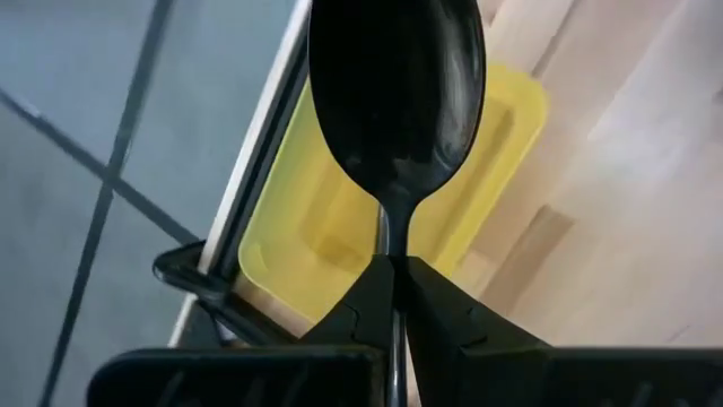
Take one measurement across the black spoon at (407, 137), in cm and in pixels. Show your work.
Real size: about 3.9 cm
Edge pixels: (324, 137), (473, 137)
Size in the image = 473 - 324 = 149 px
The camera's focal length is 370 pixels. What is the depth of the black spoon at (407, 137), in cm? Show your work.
Distance = focal length * real size / size in the image = 370 * 3.9 / 149 = 9.7 cm
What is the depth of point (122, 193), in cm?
153.3
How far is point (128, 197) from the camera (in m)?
1.522
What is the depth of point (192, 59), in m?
1.305
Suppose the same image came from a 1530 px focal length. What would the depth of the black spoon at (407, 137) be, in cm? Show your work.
Distance = focal length * real size / size in the image = 1530 * 3.9 / 149 = 40.0 cm
